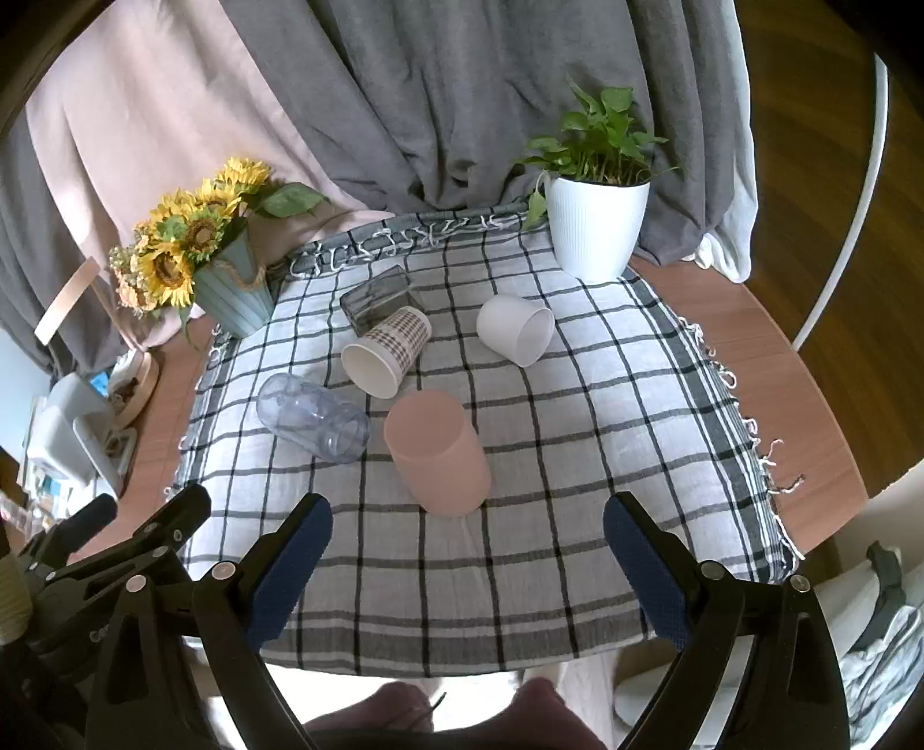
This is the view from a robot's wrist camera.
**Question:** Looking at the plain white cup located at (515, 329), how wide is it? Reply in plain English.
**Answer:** Best guess: 8.6 centimeters.

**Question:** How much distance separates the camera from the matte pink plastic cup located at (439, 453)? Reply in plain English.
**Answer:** I'd say 22.5 centimeters.

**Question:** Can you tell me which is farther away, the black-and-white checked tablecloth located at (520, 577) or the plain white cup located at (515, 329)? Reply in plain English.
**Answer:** Probably the plain white cup.

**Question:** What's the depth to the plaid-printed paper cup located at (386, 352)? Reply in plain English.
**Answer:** Its depth is about 34.6 centimeters.

